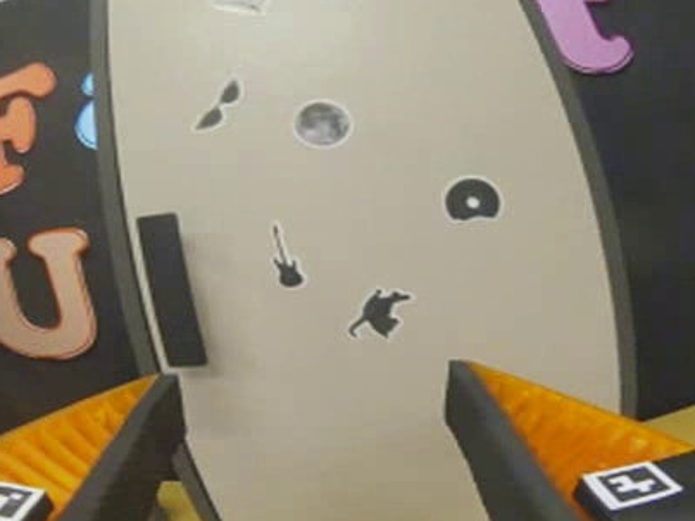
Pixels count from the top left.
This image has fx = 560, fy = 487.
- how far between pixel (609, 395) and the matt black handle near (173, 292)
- around 36.3 cm
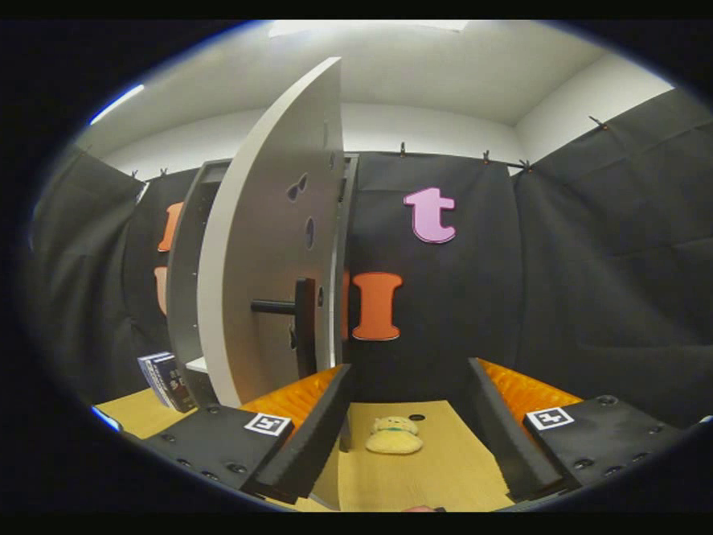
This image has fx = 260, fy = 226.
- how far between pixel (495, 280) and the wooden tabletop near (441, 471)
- around 90.1 cm
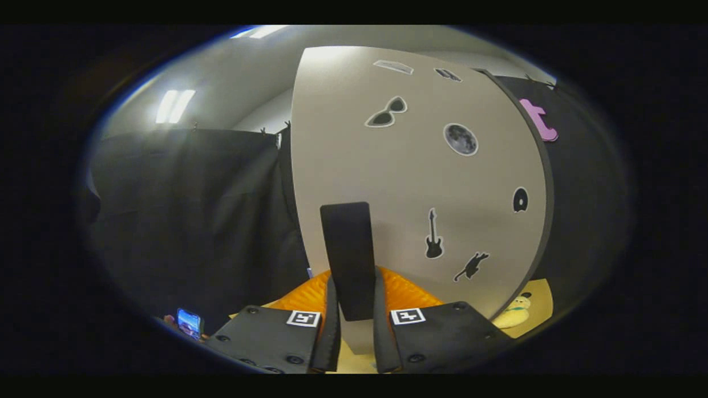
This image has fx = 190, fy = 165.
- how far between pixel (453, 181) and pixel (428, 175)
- around 2.8 cm
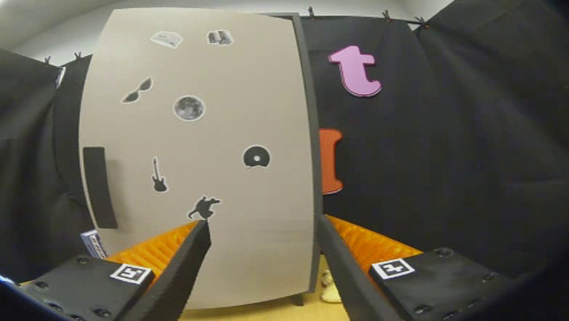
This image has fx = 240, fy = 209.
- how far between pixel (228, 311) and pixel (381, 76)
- around 121.2 cm
